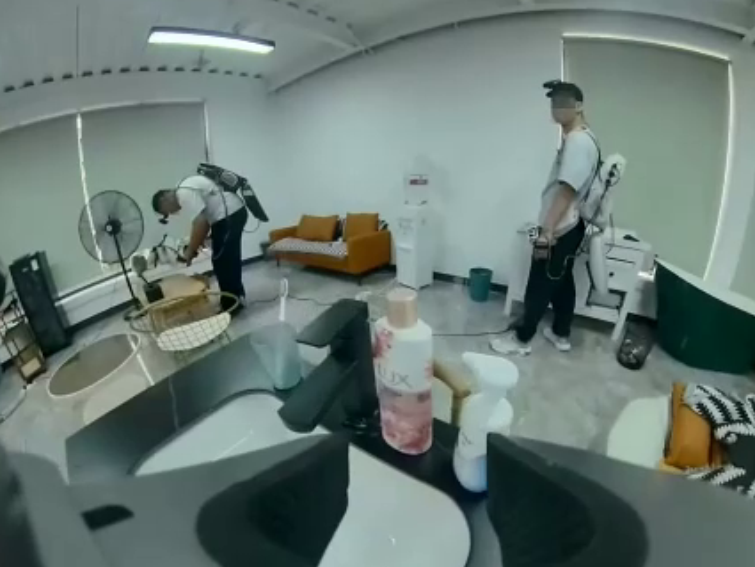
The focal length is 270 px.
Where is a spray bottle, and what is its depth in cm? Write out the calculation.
Location: (485, 413)
Edges: (460, 421), (510, 425)
Span in pixels = sqrt((510 - 460)^2 + (425 - 421)^2) = 50 px
True span: about 4.8 cm
Depth = focal length * true span / span in pixels = 270 * 4.8 / 50 = 25.9 cm
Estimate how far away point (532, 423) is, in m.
1.230
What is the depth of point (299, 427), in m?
0.235
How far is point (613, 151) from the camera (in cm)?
178.2
